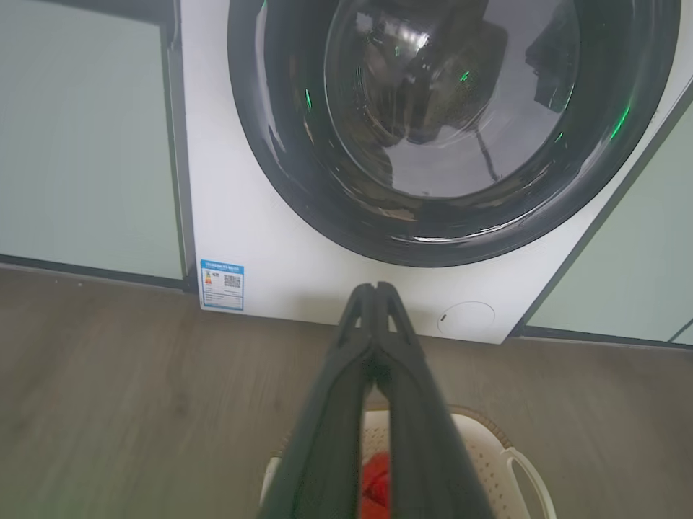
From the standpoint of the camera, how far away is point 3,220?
552mm

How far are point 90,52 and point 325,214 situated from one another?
31.6 centimetres

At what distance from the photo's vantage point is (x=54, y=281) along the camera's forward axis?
680mm

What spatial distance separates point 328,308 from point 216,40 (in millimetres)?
437

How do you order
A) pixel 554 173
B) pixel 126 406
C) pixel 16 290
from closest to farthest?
1. pixel 554 173
2. pixel 126 406
3. pixel 16 290

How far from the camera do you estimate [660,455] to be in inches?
24.60

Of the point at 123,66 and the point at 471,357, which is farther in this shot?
the point at 471,357

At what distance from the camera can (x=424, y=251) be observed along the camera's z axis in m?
0.52

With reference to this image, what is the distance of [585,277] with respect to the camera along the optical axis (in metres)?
0.62

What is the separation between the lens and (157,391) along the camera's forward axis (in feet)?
1.84

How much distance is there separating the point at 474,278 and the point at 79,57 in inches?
24.28

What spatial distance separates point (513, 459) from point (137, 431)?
0.49m

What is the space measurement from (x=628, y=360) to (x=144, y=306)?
109.2cm

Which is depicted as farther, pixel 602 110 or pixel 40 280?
pixel 40 280

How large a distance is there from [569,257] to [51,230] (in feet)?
2.74

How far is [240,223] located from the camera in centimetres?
53.9

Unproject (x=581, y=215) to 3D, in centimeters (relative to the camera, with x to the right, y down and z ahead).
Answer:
(37.0, -6.9, 52.2)

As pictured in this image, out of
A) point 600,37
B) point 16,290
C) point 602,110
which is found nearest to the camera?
point 600,37

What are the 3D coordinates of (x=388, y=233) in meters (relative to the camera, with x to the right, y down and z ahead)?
(0.059, -0.038, 0.503)

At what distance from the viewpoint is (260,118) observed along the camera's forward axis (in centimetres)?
41.2

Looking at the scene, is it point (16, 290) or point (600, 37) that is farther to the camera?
point (16, 290)

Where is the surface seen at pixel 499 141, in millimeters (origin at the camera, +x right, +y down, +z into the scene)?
(205, -159, 452)

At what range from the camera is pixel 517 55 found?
387 mm
